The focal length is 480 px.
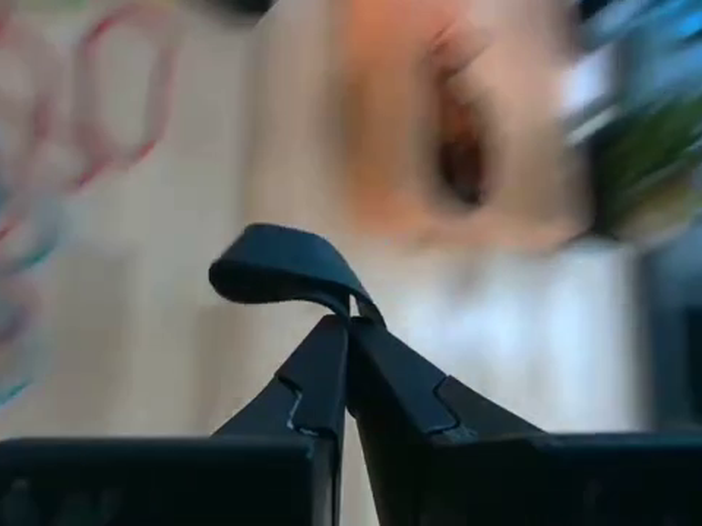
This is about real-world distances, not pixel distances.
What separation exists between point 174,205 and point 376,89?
0.117 m

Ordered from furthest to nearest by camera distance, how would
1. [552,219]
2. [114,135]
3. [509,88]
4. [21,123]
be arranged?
[509,88] > [552,219] > [114,135] > [21,123]

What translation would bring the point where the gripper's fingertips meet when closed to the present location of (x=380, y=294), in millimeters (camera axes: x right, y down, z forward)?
(15, 0, 168)

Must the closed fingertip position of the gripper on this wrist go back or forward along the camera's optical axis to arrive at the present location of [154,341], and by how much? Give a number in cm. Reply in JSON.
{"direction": "forward", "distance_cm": 8.6}

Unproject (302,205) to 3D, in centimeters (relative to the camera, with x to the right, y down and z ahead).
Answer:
(-2.6, -3.1, 25.1)

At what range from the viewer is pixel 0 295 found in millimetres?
162

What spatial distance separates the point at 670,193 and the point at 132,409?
0.337 metres

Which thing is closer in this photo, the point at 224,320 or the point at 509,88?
the point at 224,320

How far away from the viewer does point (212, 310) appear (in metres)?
0.213

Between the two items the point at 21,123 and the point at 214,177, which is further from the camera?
the point at 214,177

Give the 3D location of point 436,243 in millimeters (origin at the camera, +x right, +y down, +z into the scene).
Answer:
(51, -12, 295)

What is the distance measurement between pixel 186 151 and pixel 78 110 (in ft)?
0.154

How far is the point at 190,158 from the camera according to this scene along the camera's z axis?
21.5cm

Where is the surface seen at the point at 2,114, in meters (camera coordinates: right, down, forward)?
(-0.133, -0.057, 0.169)

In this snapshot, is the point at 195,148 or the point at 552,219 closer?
the point at 195,148

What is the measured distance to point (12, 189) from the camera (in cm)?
16.8

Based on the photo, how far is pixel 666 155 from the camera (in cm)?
32.1

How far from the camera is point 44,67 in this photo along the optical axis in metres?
0.180

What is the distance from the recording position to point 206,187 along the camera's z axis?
219 millimetres

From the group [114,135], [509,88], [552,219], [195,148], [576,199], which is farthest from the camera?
[576,199]

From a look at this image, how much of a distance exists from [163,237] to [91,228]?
0.096ft

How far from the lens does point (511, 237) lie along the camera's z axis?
11.99 inches

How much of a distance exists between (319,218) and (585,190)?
0.209 meters

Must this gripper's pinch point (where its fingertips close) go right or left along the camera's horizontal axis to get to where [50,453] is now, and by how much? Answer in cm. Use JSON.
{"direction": "left", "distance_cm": 2.3}

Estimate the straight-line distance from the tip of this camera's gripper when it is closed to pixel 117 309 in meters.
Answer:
0.125

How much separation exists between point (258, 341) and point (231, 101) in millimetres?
119

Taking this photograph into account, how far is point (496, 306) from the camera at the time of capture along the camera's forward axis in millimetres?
344
